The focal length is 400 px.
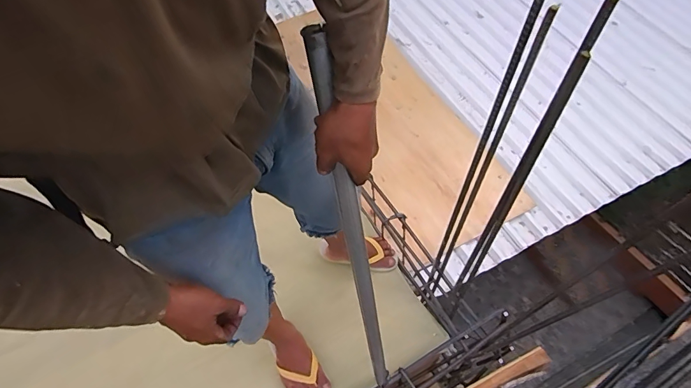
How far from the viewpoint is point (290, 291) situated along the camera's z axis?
1.224 meters

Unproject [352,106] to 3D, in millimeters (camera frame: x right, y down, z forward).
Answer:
(8, -91, 417)

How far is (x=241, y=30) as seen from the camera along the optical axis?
31.7cm

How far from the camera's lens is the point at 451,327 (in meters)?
1.168

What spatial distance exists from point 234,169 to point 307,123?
0.611 feet

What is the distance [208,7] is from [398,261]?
1112mm

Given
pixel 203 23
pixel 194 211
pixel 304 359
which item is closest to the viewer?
pixel 203 23

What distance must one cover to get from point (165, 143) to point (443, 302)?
110.9cm

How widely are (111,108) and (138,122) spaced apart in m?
0.021

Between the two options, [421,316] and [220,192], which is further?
[421,316]

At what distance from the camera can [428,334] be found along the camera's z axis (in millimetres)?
1174

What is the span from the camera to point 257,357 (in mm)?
1124

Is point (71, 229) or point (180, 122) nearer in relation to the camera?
point (180, 122)

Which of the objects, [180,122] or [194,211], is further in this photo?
[194,211]

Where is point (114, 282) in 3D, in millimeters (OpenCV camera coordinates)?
(-242, 93, 420)

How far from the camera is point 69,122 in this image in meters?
0.220

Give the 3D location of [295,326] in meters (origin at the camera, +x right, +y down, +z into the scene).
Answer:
(-0.145, 0.384, 1.157)

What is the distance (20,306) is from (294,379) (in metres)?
0.840

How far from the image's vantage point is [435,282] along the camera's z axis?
124.8 centimetres

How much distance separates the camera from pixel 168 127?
10.93 inches

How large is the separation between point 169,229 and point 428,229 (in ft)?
8.124

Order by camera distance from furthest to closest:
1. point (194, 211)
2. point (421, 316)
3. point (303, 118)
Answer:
point (421, 316), point (303, 118), point (194, 211)

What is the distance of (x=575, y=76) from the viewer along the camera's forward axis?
0.486 m
